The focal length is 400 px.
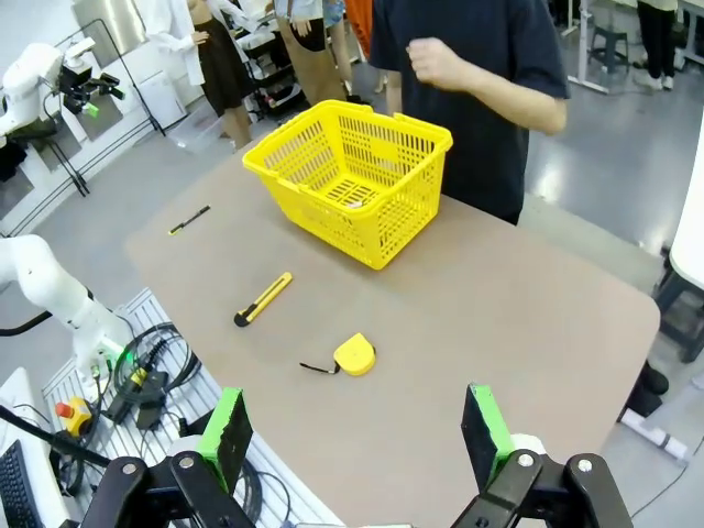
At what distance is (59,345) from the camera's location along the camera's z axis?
6.933 ft

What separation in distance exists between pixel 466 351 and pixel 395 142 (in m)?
0.428

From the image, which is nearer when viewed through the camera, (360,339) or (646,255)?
(360,339)

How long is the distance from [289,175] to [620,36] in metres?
3.698

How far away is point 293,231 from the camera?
87.5 cm

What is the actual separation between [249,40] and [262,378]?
9.863 feet

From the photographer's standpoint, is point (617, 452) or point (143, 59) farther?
point (143, 59)

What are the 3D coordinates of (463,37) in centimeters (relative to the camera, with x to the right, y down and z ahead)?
(20.9, -44.9, 64.4)

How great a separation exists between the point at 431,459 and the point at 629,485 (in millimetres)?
1158

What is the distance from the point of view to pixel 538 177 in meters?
2.123

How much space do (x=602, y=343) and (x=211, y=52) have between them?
7.503 feet

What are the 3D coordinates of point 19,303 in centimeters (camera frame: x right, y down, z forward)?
(-289.2, 23.7, 260.2)

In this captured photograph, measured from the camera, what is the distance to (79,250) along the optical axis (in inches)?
108.83

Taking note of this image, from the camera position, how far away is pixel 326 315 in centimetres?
71.1

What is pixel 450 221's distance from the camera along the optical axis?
0.785 metres

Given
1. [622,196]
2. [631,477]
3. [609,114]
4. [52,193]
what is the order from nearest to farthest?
[631,477] < [622,196] < [609,114] < [52,193]

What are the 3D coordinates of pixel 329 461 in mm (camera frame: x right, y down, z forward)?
(-34, 272, 544)

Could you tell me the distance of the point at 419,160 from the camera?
0.746 metres

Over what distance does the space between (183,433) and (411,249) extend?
59.6 cm

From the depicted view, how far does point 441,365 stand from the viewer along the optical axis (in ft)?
1.972

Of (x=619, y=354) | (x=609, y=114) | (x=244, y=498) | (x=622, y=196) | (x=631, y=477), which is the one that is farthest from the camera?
(x=609, y=114)

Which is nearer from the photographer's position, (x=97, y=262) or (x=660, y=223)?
(x=660, y=223)

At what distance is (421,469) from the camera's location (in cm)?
50.8
